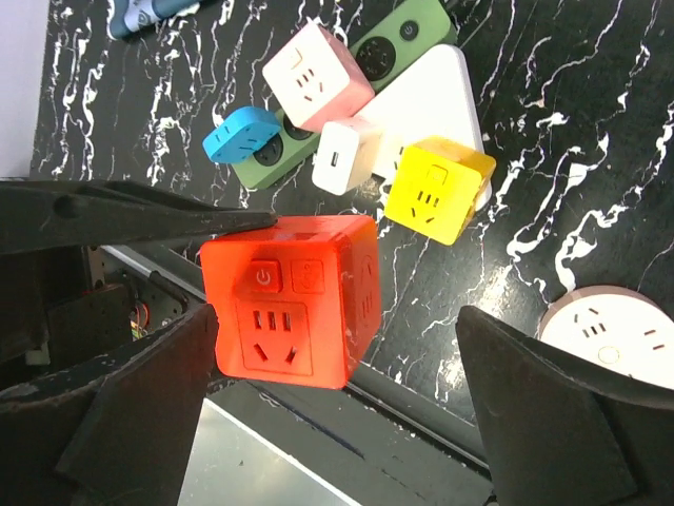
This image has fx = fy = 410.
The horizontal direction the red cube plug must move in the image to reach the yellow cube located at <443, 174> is right.
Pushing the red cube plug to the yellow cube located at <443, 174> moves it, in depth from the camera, farther
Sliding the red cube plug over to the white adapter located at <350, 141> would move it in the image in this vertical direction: up.
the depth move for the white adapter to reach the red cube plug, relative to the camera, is closer
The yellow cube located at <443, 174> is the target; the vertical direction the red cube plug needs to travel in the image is up.
